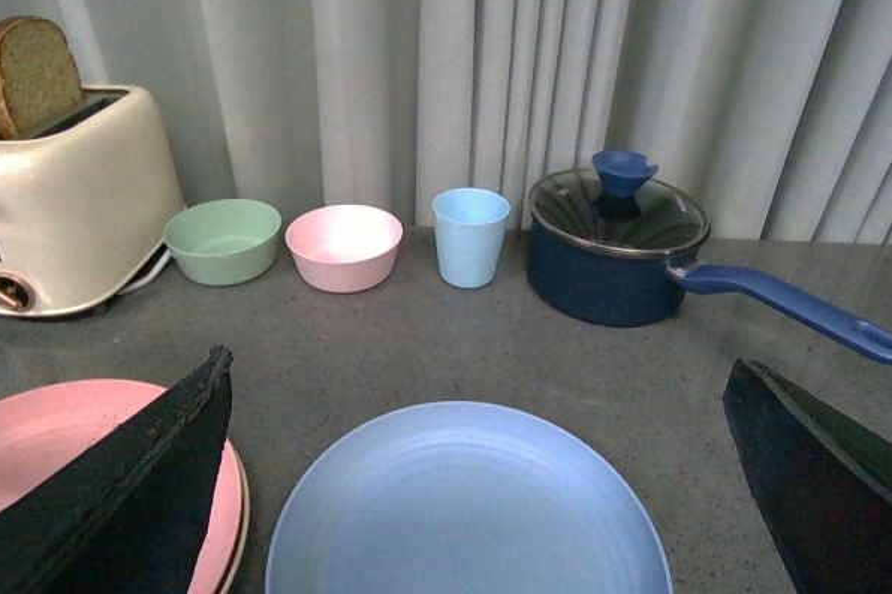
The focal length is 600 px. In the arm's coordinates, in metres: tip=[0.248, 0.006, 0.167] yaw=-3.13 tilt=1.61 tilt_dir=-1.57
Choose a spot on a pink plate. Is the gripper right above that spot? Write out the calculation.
Pink plate: at (8, 445)
Spot straight below the gripper: below the image
Gap right in the image ≈ -0.295 m
Gap up in the image ≈ 0.210 m
Image right, in the arm's axes = (cos(yaw), sin(yaw)) = (cos(-3.13), sin(-3.13)) = (-1.000, -0.012)
Image up, in the arm's axes = (-sin(yaw), cos(yaw)) = (0.012, -1.000)
Move = gap right × image right + gap up × image up = -0.295 × (-1.000, -0.012) + 0.210 × (0.012, -1.000) = (0.298, -0.206) m
Target = tip + move = (0.248, 0.006) + (0.298, -0.206) = (0.546, -0.200) m
Distance to move = √(0.298² + (-0.206)²) = 0.362 m
Lined up (within 0.02 m)? 0.362 ≥ 0.02, so no
